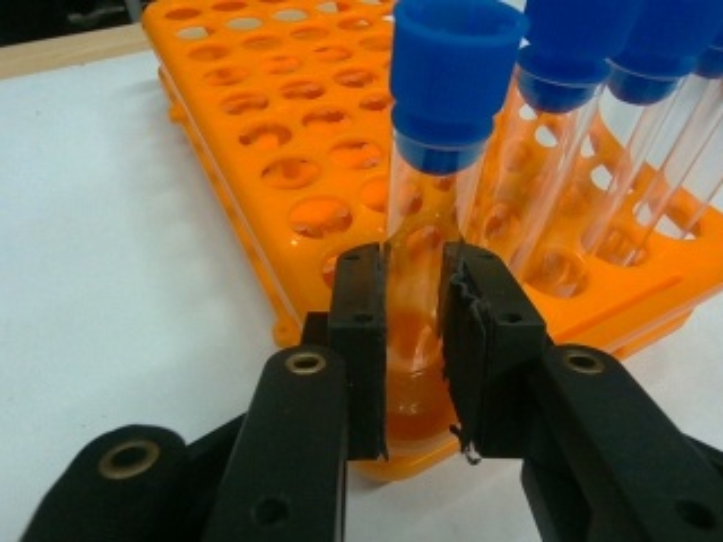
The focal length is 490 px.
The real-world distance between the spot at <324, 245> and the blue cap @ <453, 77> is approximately 0.08 metres.
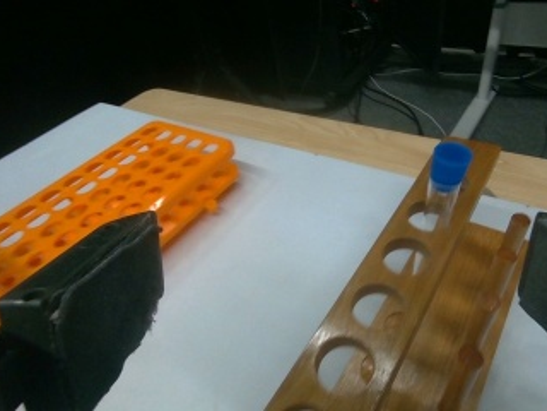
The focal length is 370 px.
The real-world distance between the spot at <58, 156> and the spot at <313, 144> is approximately 0.33 metres.
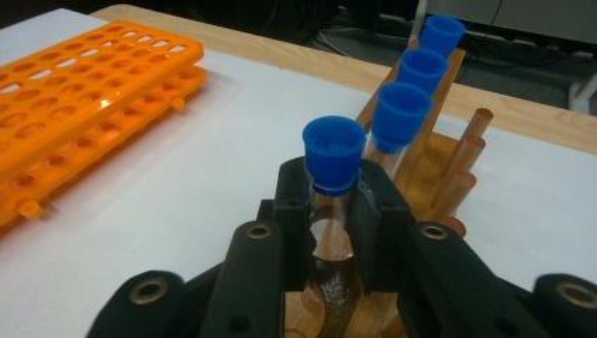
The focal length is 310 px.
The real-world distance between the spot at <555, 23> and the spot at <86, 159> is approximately 1.68 metres.
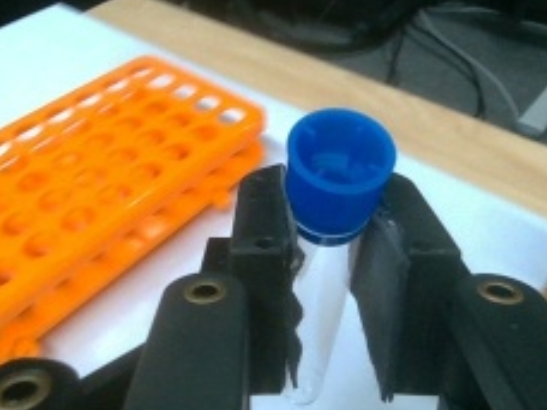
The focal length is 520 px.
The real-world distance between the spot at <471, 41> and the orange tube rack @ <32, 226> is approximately 1.73 metres.
